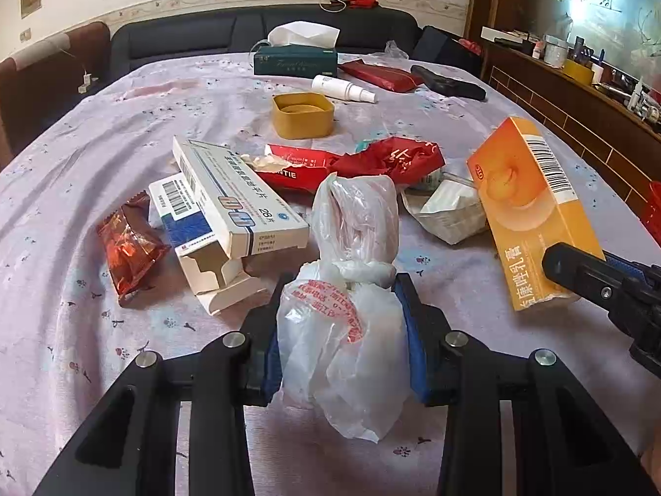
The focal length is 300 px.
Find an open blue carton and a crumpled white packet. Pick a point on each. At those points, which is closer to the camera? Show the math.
Open blue carton: pixel (191, 231), depth ≈ 14.7 cm
Crumpled white packet: pixel (451, 206), depth ≈ 18.8 cm
Compare the depths: 14.7 < 18.8
Closer to the camera: open blue carton
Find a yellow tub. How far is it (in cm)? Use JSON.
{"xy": [302, 115], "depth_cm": 30.5}
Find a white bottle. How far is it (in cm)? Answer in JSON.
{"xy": [343, 89], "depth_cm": 41.2}
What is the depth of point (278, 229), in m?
0.15
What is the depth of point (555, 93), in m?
0.76
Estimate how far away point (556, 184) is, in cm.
12.7
